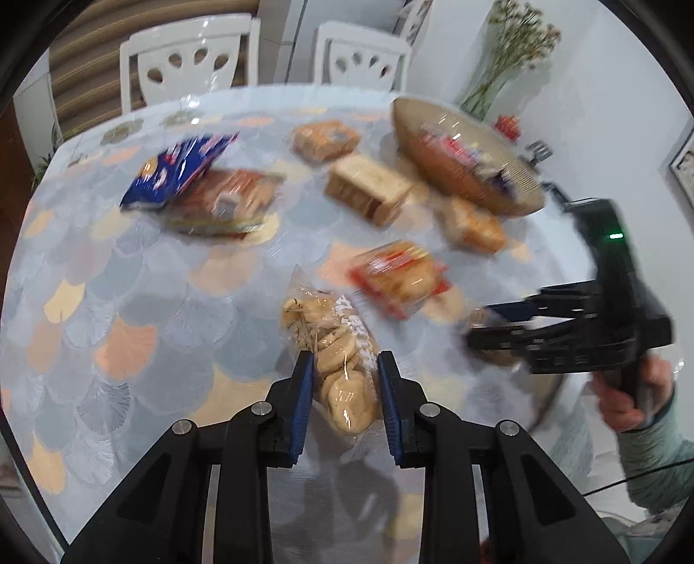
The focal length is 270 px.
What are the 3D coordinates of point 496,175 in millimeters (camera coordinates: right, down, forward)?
(203, -153, 289)

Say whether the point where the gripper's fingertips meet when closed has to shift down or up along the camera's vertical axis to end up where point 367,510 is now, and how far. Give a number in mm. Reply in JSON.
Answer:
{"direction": "down", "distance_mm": 110}

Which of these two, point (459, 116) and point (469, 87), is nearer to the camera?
point (459, 116)

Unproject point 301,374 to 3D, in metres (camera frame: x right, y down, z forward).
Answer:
(-0.016, 0.032, 0.098)

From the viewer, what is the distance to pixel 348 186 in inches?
9.57

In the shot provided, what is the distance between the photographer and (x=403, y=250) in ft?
0.71

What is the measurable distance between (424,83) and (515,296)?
0.89 m

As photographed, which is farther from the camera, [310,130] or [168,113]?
[168,113]

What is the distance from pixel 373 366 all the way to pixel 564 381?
0.29m

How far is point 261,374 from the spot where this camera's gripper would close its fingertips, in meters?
0.07

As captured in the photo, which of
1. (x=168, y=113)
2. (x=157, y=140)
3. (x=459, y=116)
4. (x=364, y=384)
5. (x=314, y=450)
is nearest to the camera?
(x=364, y=384)

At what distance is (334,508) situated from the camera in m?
0.13

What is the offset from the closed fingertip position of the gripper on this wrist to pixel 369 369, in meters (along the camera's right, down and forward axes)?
(0.011, 0.000, -0.020)

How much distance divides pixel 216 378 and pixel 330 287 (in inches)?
4.33

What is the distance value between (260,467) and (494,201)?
1.044ft

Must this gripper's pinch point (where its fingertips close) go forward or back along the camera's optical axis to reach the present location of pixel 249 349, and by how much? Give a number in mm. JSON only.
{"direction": "forward", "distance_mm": 40}

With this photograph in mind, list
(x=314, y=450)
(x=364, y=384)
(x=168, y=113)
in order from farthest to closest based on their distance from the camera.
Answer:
(x=168, y=113), (x=314, y=450), (x=364, y=384)

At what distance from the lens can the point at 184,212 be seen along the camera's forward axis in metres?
0.18

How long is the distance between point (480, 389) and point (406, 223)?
0.600 feet

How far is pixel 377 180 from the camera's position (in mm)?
245

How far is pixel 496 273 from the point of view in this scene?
278 mm

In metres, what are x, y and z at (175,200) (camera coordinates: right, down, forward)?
(-0.140, -0.074, 0.180)

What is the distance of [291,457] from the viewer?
6.4cm

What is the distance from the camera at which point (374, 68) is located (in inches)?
24.78

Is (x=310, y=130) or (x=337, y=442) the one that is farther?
(x=310, y=130)

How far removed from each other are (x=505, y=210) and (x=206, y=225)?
0.32m

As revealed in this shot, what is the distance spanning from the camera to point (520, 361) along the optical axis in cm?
22.3
